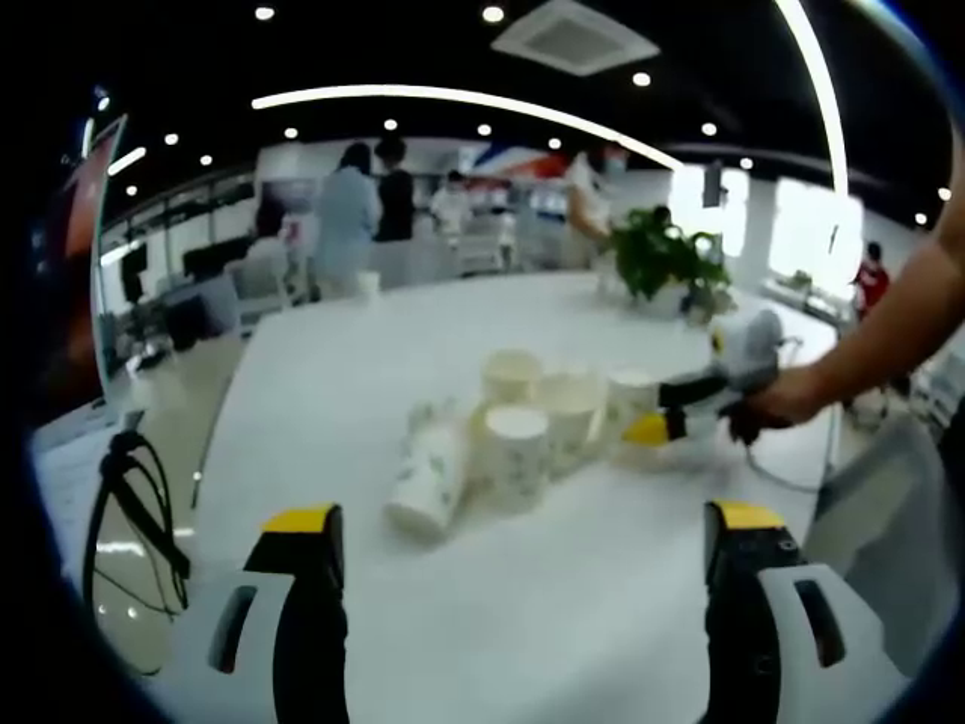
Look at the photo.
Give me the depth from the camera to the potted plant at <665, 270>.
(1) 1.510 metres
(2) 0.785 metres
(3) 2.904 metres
(2)
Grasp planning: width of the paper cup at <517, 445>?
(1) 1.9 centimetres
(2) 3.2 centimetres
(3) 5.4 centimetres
(3)
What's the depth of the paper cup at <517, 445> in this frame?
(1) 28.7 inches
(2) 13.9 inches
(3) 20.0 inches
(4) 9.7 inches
(4)
